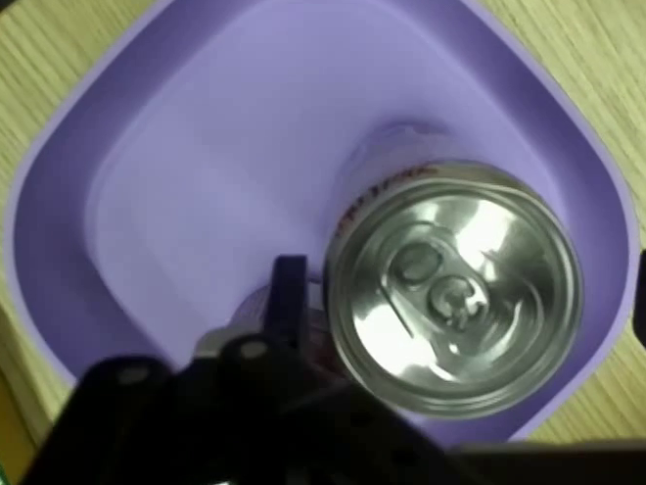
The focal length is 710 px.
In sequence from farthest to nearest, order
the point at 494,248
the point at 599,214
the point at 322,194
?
the point at 322,194 > the point at 599,214 > the point at 494,248

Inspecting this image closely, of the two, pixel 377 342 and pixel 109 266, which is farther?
pixel 109 266

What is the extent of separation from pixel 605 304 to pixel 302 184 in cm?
11.1

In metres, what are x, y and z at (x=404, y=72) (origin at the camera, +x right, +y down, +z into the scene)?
(0.028, -0.058, 0.243)

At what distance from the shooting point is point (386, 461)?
0.084 metres

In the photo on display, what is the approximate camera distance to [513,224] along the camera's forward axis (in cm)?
14.4

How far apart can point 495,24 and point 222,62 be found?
0.308 feet

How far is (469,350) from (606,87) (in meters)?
0.139

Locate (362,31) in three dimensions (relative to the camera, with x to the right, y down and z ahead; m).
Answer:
(0.014, -0.072, 0.240)

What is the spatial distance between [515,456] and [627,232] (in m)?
0.152

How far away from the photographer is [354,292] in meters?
0.150

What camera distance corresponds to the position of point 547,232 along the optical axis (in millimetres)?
144

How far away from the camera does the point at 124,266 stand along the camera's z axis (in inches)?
10.49

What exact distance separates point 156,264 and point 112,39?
3.21 inches

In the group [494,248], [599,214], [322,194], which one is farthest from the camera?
[322,194]

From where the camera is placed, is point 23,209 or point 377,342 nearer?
point 377,342

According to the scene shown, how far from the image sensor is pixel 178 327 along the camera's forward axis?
27.1cm

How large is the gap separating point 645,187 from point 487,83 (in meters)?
0.069

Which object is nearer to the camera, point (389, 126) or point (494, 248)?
point (494, 248)

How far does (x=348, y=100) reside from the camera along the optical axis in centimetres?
24.7

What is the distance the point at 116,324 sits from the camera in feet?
0.880

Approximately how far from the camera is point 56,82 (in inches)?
9.99

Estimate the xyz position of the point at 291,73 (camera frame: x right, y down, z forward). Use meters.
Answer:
(-0.011, -0.058, 0.245)
